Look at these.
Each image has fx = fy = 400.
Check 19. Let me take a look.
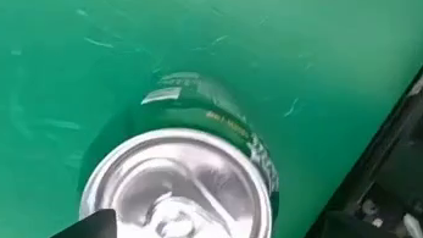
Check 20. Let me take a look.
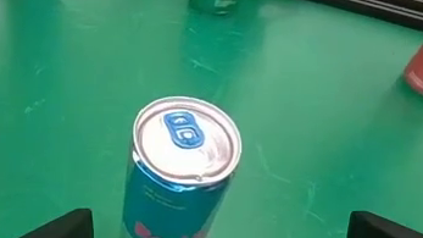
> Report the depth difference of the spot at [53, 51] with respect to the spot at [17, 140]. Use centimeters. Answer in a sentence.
In this image, the spot at [53, 51] is behind the spot at [17, 140] by roughly 8.5 cm.
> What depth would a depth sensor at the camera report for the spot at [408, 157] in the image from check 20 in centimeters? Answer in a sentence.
The spot at [408, 157] in the image from check 20 appears at a camera distance of 41.0 cm.
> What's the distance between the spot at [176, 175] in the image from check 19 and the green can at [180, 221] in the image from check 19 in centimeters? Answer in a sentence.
Between the spot at [176, 175] in the image from check 19 and the green can at [180, 221] in the image from check 19, the distance is 1.4 cm.
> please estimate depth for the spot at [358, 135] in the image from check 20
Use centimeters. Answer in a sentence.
The spot at [358, 135] in the image from check 20 appears at a camera distance of 41.7 cm.
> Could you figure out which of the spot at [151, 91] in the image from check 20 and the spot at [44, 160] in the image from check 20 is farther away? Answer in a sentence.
Of the pair the spot at [151, 91] in the image from check 20 and the spot at [44, 160] in the image from check 20, the one farther out is the spot at [151, 91] in the image from check 20.
